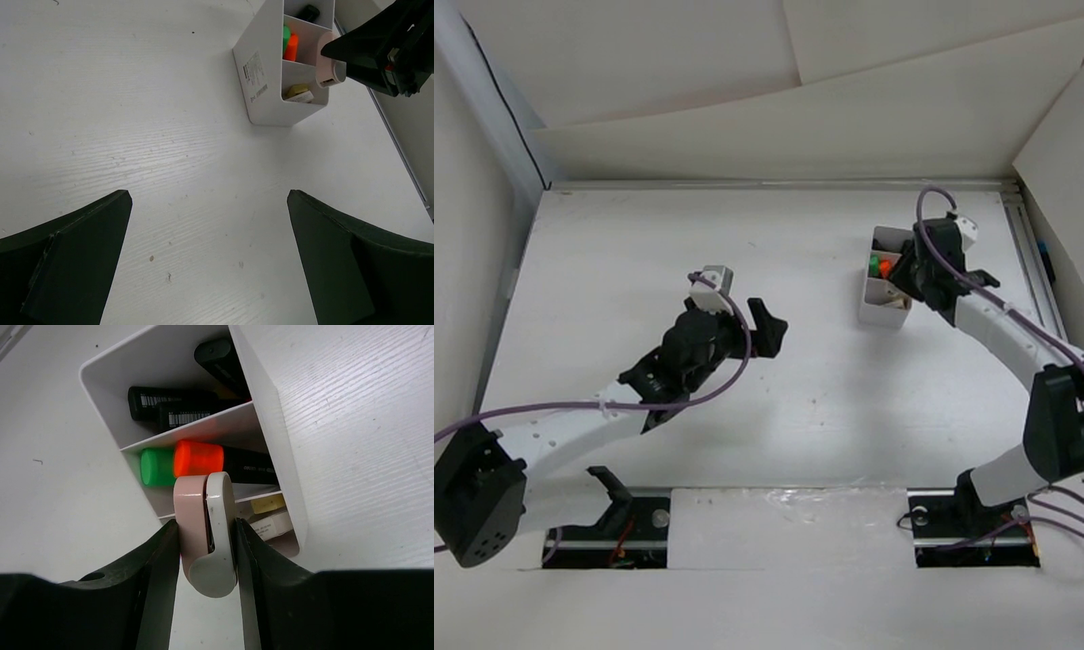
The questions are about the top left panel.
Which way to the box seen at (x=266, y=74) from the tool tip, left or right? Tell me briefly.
Hmm, right.
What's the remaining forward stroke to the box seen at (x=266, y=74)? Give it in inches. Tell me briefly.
9.5 inches ahead.
